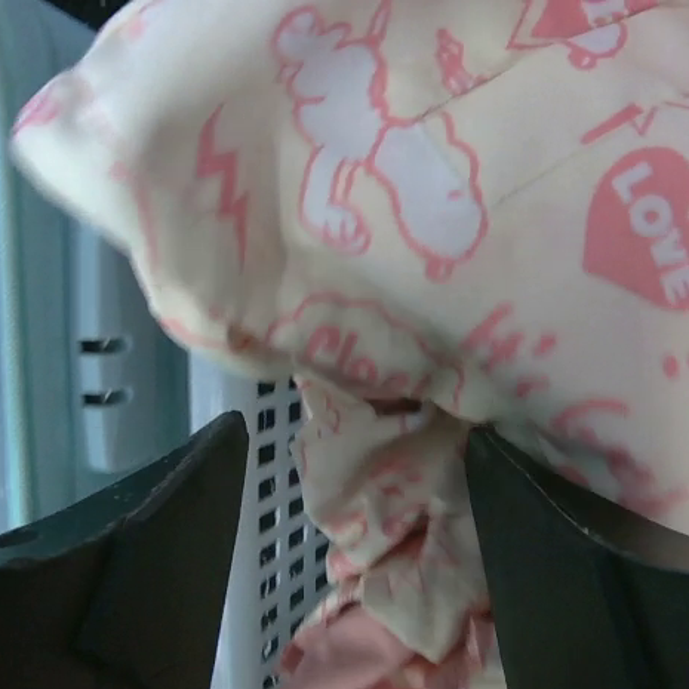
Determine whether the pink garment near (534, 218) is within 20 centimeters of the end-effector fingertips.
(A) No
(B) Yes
(B)
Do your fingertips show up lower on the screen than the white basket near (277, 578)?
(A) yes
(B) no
(B)
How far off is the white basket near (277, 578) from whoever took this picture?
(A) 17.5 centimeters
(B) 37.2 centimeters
(A)
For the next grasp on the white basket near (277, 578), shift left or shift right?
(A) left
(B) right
(A)
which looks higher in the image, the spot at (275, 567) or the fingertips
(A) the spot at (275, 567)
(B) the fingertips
(B)
